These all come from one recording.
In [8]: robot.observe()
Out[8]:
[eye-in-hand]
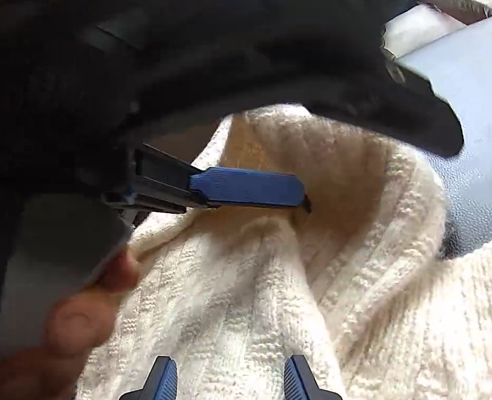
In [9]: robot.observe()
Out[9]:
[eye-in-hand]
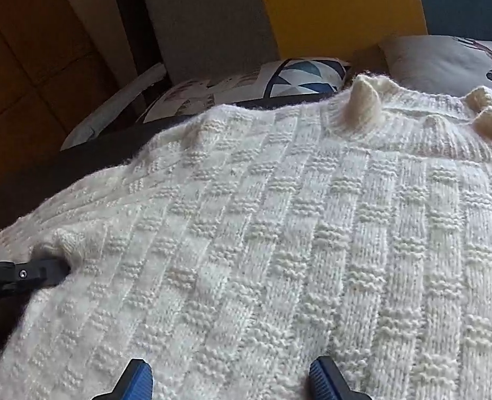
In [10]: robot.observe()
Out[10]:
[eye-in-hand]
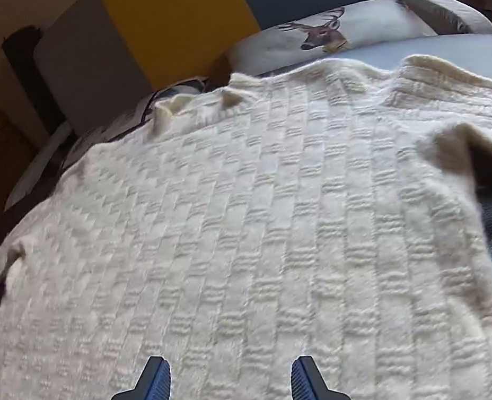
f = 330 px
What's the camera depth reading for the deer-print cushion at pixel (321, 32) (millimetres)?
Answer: 670 mm.
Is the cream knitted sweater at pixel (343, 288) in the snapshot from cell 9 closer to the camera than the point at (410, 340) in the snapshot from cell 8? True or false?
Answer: False.
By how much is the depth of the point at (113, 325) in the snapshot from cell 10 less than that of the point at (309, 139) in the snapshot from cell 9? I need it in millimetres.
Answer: 39 mm.
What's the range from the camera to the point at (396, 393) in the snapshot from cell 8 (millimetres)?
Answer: 87 mm.
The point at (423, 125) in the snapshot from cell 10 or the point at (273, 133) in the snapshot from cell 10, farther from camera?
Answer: The point at (273, 133) in the snapshot from cell 10.
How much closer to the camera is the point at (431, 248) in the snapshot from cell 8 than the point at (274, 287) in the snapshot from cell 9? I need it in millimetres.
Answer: 22 mm.
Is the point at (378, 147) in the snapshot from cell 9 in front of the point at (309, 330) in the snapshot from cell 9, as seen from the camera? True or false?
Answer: False.
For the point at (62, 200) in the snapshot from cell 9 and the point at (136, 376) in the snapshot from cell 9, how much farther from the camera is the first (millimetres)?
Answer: 208 mm.
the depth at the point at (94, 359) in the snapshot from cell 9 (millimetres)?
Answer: 132 mm.
